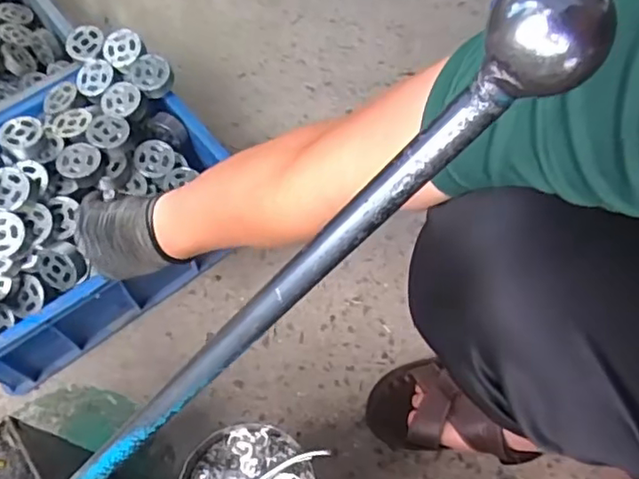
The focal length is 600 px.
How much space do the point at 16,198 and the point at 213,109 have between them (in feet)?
1.282

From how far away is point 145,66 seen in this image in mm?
787

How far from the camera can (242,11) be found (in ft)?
3.780

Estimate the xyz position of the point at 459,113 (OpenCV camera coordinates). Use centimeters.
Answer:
(3.6, -3.2, 15.5)

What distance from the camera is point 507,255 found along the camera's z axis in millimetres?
293

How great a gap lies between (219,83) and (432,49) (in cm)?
37.3

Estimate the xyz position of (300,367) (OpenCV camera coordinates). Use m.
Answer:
(-0.026, 0.173, 0.803)

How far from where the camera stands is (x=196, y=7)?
115.6 cm

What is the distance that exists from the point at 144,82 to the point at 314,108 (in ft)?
1.023

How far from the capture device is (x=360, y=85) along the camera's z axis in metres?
1.021

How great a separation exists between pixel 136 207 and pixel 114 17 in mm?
699

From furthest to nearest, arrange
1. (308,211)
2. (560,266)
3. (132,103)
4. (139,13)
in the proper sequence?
1. (139,13)
2. (132,103)
3. (308,211)
4. (560,266)

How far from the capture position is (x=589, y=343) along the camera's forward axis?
293 mm

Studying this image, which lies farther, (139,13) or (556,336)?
(139,13)

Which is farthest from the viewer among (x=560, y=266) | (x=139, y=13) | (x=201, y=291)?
(x=139, y=13)

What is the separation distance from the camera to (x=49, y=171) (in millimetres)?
731

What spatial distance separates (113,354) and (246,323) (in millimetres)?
658

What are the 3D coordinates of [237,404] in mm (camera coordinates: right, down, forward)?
(-106, 214, 768)

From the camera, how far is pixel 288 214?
17.05 inches

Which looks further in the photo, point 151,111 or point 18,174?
point 151,111

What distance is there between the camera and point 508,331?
300 millimetres

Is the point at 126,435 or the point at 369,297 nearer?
the point at 126,435

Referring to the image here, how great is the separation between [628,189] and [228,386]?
0.606 metres
